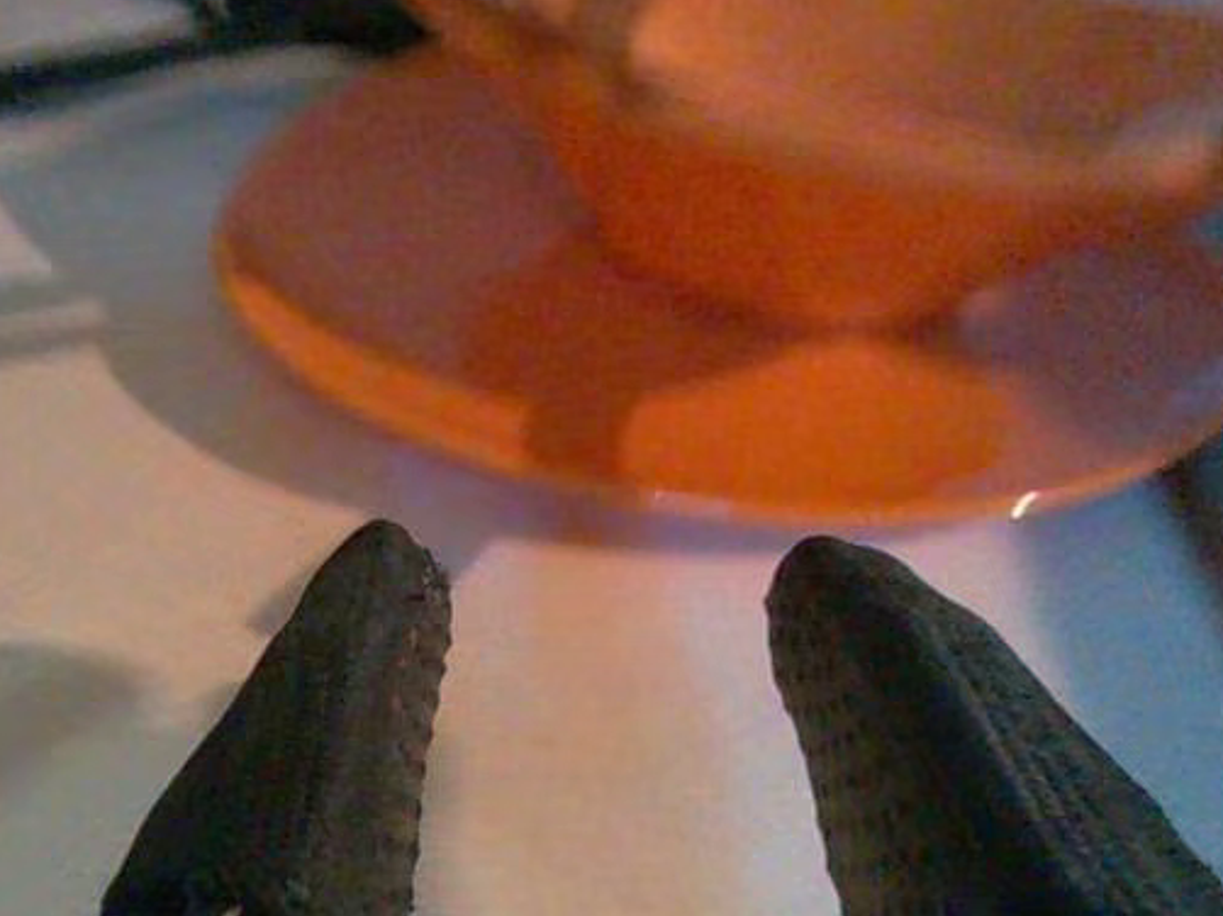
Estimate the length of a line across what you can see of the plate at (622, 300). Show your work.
True size ≈ 20.0 cm
Edge pixels: (226, 202), (1196, 443)
Apparent size = √((1196 - 226)² + (443 - 202)²) = 999 px
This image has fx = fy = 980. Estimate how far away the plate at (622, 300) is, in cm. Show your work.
Depth = focal length · true size / apparent size = 980 · 20.0 / 999 = 19.6 cm
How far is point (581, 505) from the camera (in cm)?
17.1
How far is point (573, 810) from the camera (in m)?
0.130
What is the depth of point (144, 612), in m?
0.150
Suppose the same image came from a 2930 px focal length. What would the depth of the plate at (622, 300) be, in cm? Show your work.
Depth = focal length · true size / apparent size = 2930 · 20.0 / 999 = 58.7 cm
